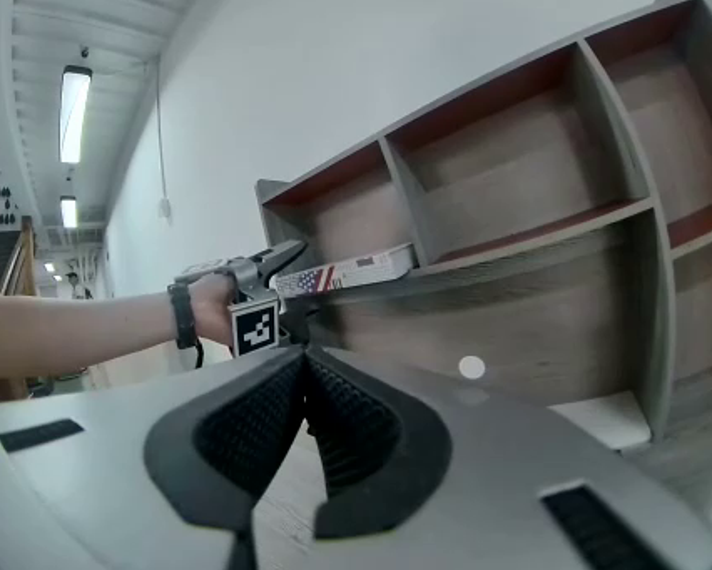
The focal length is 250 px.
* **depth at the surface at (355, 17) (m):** 0.408
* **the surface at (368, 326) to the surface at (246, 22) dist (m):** 1.138
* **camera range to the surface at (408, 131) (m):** 0.350
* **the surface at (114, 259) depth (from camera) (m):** 2.646
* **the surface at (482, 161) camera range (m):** 0.391
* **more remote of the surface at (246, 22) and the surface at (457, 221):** surface at (246, 22)
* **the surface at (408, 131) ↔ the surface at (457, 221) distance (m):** 0.181
